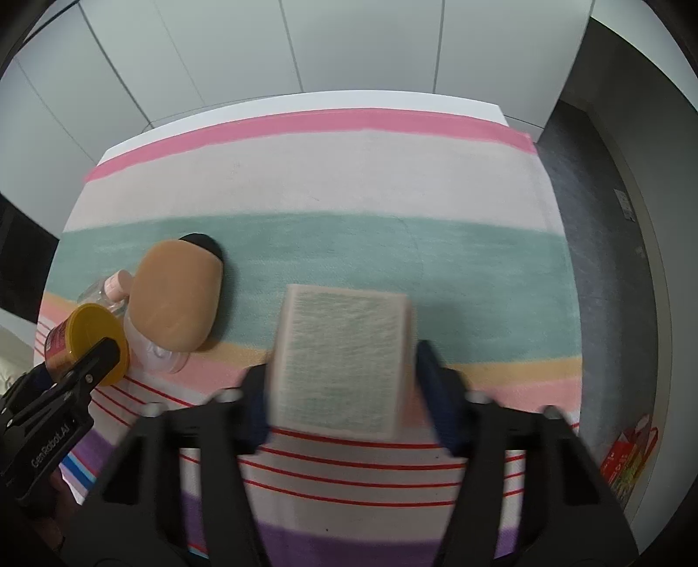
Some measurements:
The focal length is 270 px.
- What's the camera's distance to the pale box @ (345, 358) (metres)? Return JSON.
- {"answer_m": 0.082}
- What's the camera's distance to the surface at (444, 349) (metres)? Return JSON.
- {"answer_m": 0.126}
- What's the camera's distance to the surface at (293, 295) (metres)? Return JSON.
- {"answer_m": 0.091}
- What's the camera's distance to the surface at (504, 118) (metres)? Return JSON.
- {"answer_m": 0.187}
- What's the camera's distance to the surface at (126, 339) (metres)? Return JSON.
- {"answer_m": 0.138}
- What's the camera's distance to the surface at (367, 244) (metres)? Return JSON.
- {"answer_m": 0.150}
